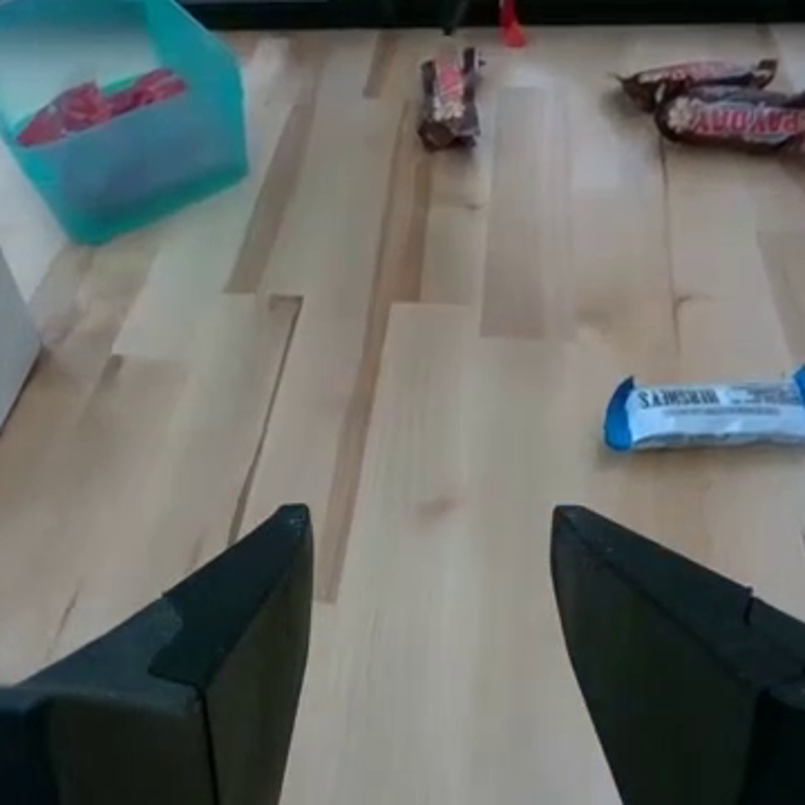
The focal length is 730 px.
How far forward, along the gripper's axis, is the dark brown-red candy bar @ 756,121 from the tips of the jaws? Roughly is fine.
Looking down the gripper's axis, the fingertips are behind the dark brown-red candy bar @ 756,121 by 13 in.
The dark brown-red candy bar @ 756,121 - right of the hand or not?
yes
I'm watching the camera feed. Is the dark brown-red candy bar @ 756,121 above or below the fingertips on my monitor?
In the picture, the dark brown-red candy bar @ 756,121 is above the fingertips.
